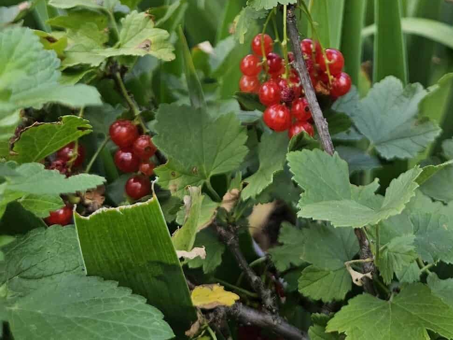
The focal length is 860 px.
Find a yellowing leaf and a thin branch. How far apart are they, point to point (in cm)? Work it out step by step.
Yellowing leaf: pixel (212, 297), depth ≈ 28.1 cm
Thin branch: pixel (307, 81), depth ≈ 29.4 cm
Gap in the image plane ≈ 7.7 cm
Depth gap = 29.4 - 28.1 = 1.3 cm
Total distance = sqrt(gap in the image plane^2 + depth gap^2) = sqrt(7.7^2 + 1.3^2) = 7.8 cm
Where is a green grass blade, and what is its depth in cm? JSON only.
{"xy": [388, 3], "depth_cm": 39.4}
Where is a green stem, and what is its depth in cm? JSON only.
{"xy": [129, 101], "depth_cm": 33.4}
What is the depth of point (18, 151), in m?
0.283
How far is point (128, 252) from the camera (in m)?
0.274
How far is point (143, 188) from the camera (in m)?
0.324
